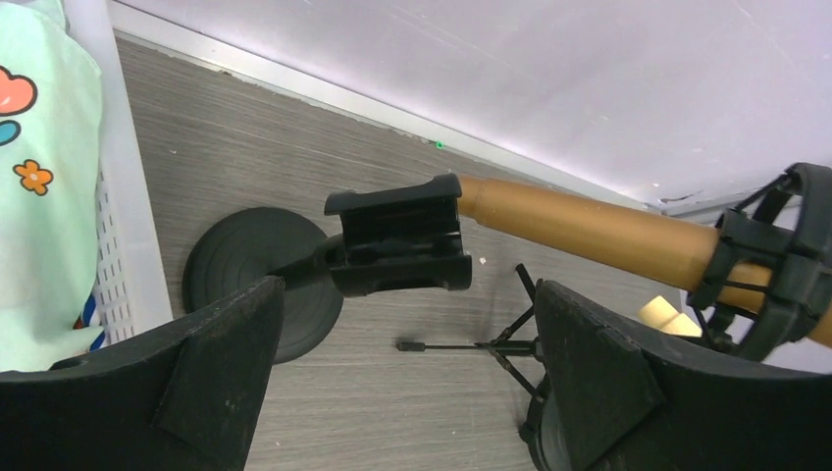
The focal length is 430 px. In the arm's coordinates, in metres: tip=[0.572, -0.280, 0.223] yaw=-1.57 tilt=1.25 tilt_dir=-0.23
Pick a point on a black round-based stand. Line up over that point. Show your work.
Black round-based stand: pixel (264, 237)
Going straight down, the gripper lands at: (408, 288)
Gap right in the image ~ -0.009 m
Gap up in the image ~ 0.060 m
Image right, in the arm's axes = (cos(yaw), sin(yaw)) = (cos(-1.57), sin(-1.57)) = (0.001, -1.000)
Image up, in the arm's axes = (-sin(yaw), cos(yaw)) = (1.000, 0.001)
Move = gap right * image right + gap up * image up = -0.009 * (0.001, -1.000) + 0.060 * (1.000, 0.001) = (0.060, 0.009) m
Target = tip + move = (0.572, -0.280) + (0.060, 0.009) = (0.632, -0.271) m
Distance to move = sqrt(0.060**2 + 0.009**2) = 0.061 m
Lined up before moving (within 0.02 m)? 0.061 >= 0.02, so no
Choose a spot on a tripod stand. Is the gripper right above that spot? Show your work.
Tripod stand: pixel (503, 347)
Going straight down, the gripper lands at: (408, 288)
Gap right in the image ~ 0.205 m
Gap up in the image ~ -0.009 m
Image right, in the arm's axes = (cos(yaw), sin(yaw)) = (cos(-1.57), sin(-1.57)) = (0.001, -1.000)
Image up, in the arm's axes = (-sin(yaw), cos(yaw)) = (1.000, 0.001)
Move = gap right * image right + gap up * image up = 0.205 * (0.001, -1.000) + (-0.009) * (1.000, 0.001) = (-0.009, -0.205) m
Target = tip + move = (0.572, -0.280) + (-0.009, -0.205) = (0.563, -0.485) m
Distance to move = sqrt((-0.009)**2 + (-0.205)**2) = 0.205 m
Lined up (within 0.02 m)? 0.205 >= 0.02, so no
